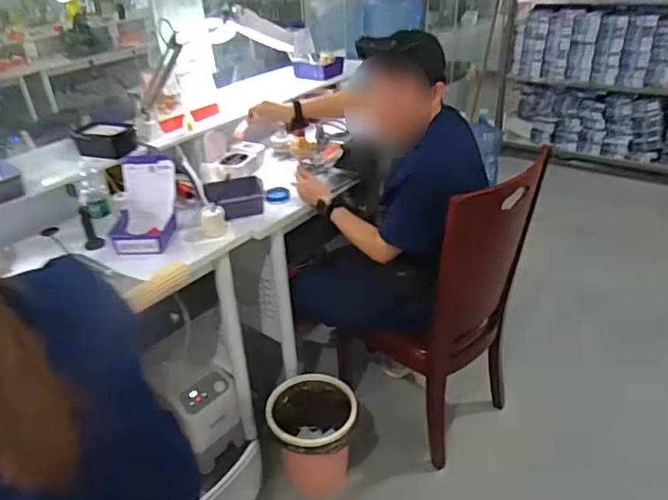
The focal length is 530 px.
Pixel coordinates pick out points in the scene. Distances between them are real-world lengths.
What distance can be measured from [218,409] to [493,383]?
1008 millimetres

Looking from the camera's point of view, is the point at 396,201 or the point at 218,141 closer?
the point at 396,201

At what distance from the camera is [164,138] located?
1712mm

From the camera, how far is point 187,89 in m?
1.822

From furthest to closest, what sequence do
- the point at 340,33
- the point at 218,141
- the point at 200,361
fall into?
the point at 340,33, the point at 218,141, the point at 200,361

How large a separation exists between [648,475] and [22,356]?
147.1cm

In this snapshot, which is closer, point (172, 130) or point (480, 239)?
point (480, 239)

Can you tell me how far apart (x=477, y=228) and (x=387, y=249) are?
0.250 m

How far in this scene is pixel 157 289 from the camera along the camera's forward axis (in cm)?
130.4

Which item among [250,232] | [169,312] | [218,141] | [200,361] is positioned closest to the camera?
[169,312]

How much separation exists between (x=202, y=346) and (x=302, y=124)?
2.681 ft

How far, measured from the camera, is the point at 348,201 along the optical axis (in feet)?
5.547

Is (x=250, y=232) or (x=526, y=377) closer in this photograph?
(x=250, y=232)

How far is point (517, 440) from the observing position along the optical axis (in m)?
1.647

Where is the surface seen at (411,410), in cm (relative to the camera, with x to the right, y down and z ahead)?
(29.4, 61.6, 204.3)

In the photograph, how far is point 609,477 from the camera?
4.727 ft

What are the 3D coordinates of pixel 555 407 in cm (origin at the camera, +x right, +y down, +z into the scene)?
(65.1, 46.6, 162.3)

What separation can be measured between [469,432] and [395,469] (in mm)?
326

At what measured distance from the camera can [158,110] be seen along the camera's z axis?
1.754 metres

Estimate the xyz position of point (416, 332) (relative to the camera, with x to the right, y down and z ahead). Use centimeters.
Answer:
(25.2, 25.7, 167.6)

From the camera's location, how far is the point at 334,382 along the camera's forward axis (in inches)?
69.38

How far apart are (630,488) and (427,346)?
61.6 centimetres

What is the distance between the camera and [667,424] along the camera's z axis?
4.685 feet
